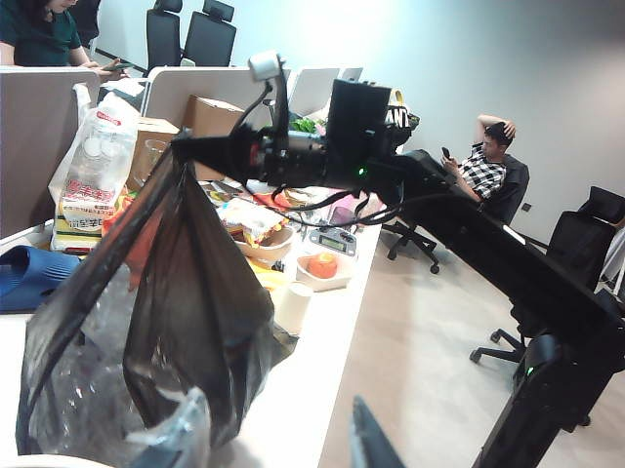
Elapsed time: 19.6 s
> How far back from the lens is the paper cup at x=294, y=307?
It's about 0.92 m away.
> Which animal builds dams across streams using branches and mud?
Beavers build dams across streams using branches and mud.
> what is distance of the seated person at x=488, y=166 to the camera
Roughly 3.40 m from the viewpoint.
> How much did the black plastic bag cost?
I can't tell what the bag cost from a photo.
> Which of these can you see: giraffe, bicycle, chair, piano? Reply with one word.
Chair
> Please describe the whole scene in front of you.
A black robot arm is holding up a dark plastic bag over a white table cluttered with packages, bowls and other items. Behind it is an office-like room with black chairs and low partitions. A person in a checked shirt sits with a hand on their head, and another person in a dark green top is at the upper left.
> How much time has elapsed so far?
19.6 seconds
